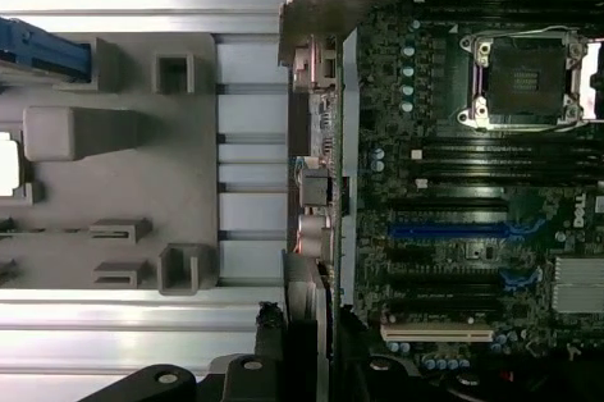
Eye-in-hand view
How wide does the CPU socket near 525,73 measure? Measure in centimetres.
Best guess: 8.1 cm.

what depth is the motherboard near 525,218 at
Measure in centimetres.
Roughly 39.2 cm from the viewpoint.

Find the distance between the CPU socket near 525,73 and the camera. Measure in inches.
It's roughly 14.9 in from the lens.

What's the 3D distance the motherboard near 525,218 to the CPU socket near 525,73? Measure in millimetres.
Close to 112 mm.

